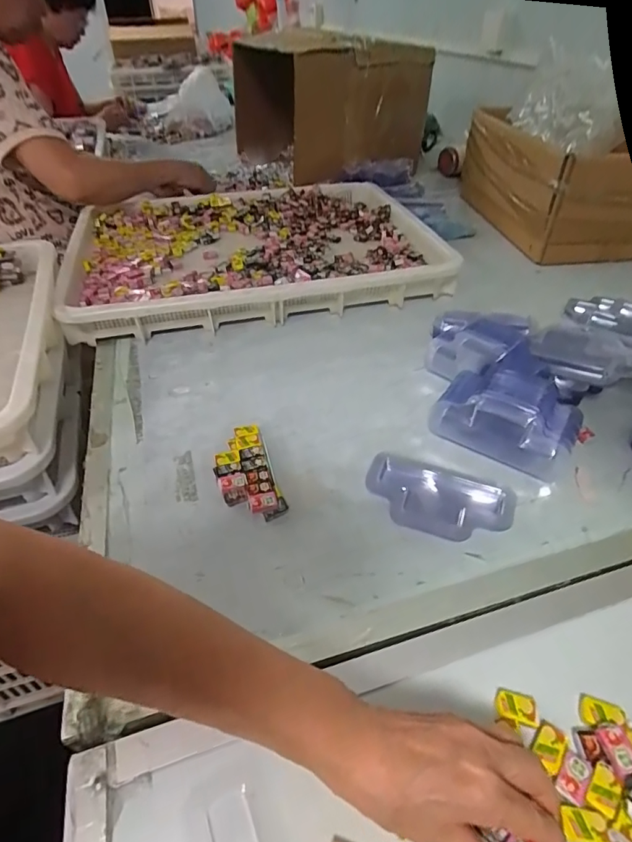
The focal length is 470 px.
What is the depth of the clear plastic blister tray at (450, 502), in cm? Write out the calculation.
Edges: (365, 479), (512, 524)
True size ~ 15.3 cm
Size in the image = sqrt((512 - 365)**2 + (524 - 479)**2) = 154 px
Depth = focal length * true size / size in the image = 470 * 15.3 / 154 = 46.7 cm
